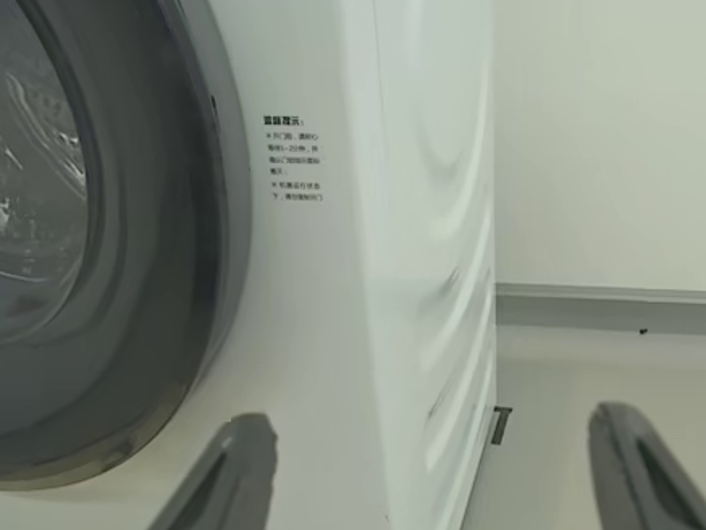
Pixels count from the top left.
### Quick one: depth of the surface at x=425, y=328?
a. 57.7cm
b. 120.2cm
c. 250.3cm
a

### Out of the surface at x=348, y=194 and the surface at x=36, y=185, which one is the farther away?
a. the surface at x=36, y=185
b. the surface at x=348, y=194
a

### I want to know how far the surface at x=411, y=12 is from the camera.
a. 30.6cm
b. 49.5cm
b

